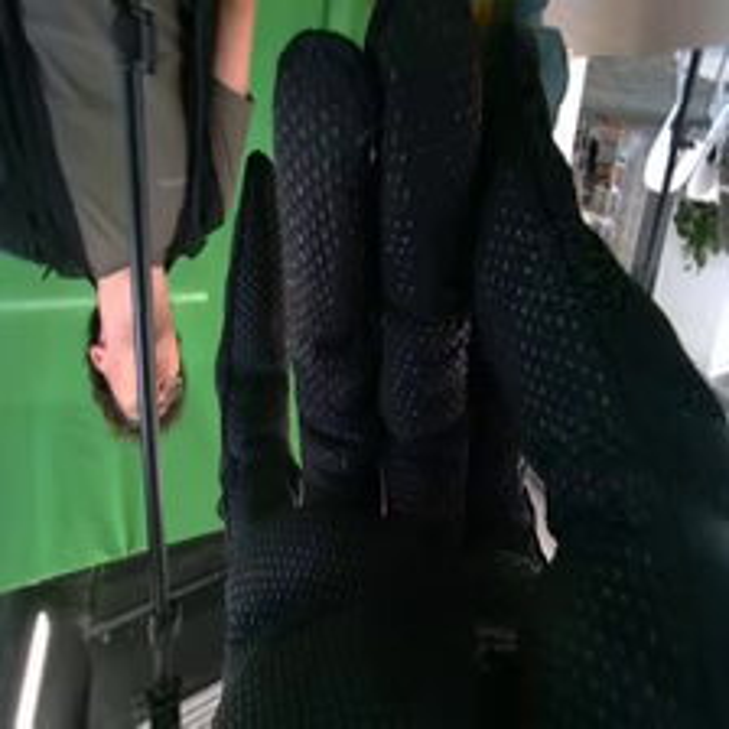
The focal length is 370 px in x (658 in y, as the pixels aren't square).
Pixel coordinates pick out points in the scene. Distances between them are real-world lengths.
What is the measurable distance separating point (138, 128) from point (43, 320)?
109.6cm

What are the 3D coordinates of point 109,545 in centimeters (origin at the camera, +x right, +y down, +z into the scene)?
(-100.4, 40.0, 141.3)

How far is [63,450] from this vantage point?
1244 mm

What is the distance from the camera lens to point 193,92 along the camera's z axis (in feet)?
2.140

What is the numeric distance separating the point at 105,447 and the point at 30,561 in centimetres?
31.6

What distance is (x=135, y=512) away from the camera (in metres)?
1.440

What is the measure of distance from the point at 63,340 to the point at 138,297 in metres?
1.068

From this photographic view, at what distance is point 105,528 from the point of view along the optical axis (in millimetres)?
1391

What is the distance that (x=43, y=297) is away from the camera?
111.8 cm

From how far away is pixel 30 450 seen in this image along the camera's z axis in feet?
3.905

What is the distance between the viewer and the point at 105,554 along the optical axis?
4.654 feet

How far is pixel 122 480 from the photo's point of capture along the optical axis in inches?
54.30

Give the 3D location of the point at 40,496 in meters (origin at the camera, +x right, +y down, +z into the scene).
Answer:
(-1.112, 0.257, 1.238)

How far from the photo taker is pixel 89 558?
138.3 centimetres

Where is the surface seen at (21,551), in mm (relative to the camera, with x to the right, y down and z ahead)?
(-1182, 364, 1244)
